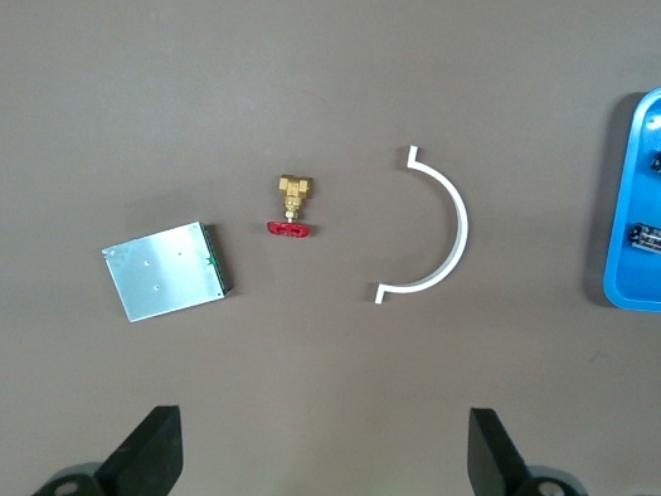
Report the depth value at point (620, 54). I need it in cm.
About 55.0 cm

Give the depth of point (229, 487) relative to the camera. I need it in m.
About 0.704 m

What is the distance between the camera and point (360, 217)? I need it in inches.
About 24.1 in

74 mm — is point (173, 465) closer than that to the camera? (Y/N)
N

